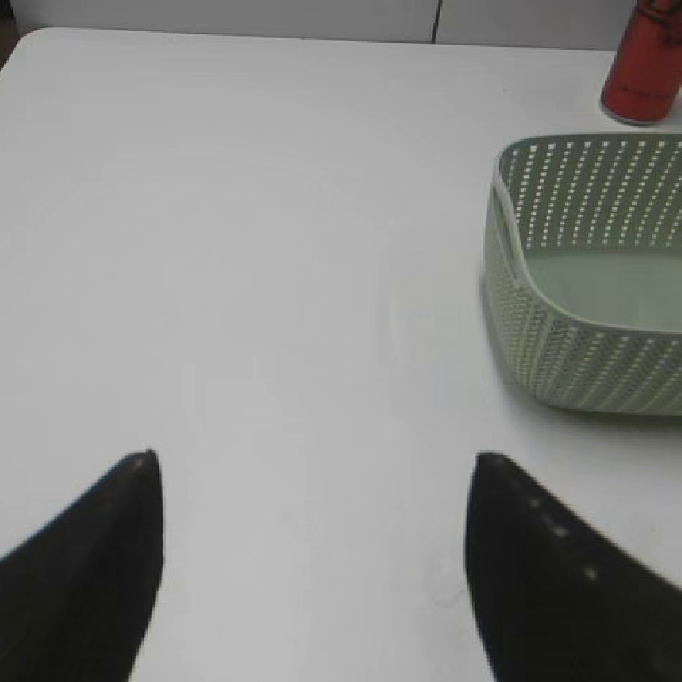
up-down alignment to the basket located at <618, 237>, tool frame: 2 inches down.
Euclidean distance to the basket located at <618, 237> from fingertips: 17 inches.
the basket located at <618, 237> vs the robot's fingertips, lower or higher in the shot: Higher.
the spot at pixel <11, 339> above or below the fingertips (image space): Above.
